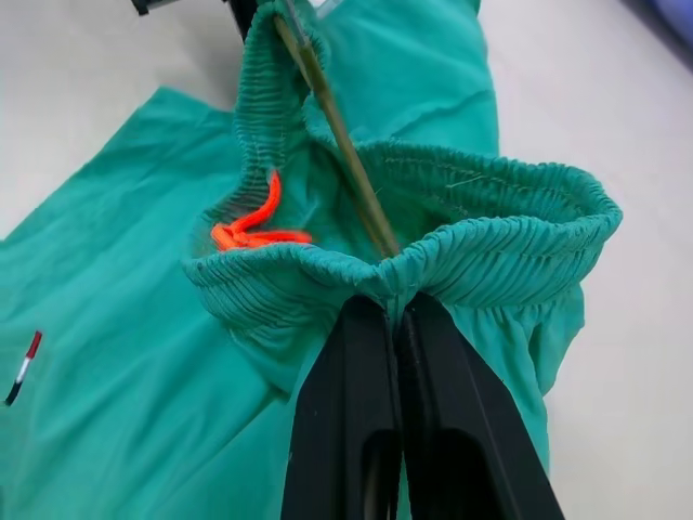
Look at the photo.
How far away does point column 110, row 20 sit from the point where this was shot?
[1] 38.0 cm
[2] 55.8 cm
[3] 81.8 cm
[4] 25.9 cm
4
please estimate depth for point column 439, row 43
[1] 25.7 cm
[2] 40.9 cm
1
Give me the depth of point column 287, row 113.
[1] 11.5 cm
[2] 19.2 cm
2
